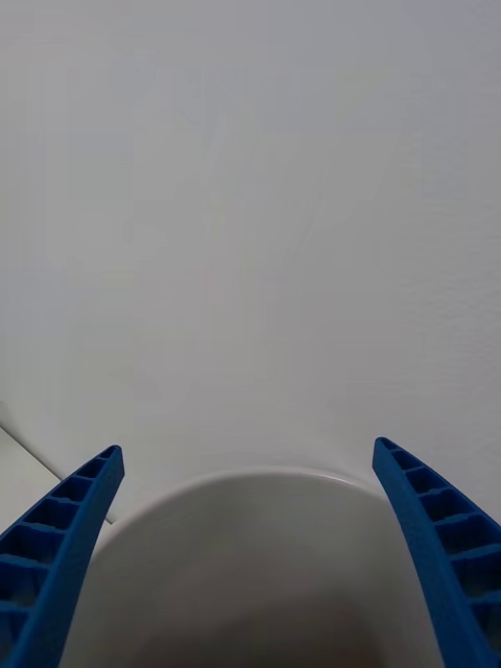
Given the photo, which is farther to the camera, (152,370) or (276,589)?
(152,370)

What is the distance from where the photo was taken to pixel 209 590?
0.224 m

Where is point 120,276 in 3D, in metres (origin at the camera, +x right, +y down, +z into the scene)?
(-0.098, -0.045, 0.311)

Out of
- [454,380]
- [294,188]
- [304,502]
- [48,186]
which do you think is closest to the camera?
[454,380]

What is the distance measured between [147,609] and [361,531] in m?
0.116

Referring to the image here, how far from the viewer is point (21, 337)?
46.8 cm

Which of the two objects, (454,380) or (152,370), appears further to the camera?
(152,370)

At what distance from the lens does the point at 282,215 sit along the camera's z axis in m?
0.207

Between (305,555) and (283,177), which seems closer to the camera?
(283,177)

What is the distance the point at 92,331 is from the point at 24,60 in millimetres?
217

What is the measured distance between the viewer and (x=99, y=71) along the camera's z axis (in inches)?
10.31

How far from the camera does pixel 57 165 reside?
0.321 m

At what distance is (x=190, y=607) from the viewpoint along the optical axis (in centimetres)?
22.1

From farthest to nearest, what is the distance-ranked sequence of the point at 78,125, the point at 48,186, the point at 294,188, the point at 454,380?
1. the point at 48,186
2. the point at 78,125
3. the point at 294,188
4. the point at 454,380

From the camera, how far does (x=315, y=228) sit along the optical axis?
19.7 centimetres

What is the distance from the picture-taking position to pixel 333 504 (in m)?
0.215

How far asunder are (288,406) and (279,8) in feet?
0.645

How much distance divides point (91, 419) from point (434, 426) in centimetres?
33.7

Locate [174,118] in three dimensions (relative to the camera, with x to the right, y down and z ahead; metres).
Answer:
(-0.043, -0.124, 0.233)

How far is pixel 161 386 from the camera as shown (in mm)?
318

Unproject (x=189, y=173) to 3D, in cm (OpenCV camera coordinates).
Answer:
(-3.5, -9.4, 23.8)

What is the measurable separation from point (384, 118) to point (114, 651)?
267 mm

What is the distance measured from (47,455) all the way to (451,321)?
1.730ft
